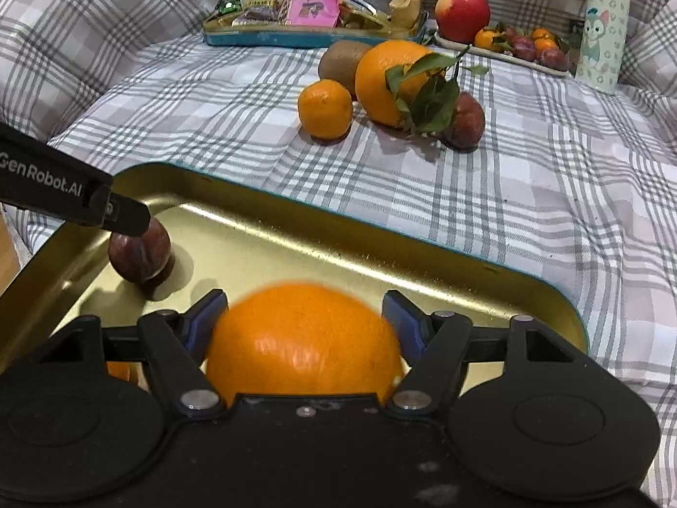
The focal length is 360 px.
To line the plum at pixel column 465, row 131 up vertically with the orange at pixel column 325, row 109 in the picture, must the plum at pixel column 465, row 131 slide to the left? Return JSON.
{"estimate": "yes"}
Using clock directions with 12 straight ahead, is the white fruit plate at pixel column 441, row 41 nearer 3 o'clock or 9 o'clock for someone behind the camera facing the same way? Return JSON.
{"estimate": "3 o'clock"}
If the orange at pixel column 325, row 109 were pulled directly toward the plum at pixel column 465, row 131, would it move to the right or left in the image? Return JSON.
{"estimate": "right"}
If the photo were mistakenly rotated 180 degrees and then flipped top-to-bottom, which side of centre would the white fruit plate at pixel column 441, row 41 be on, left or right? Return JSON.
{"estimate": "left"}
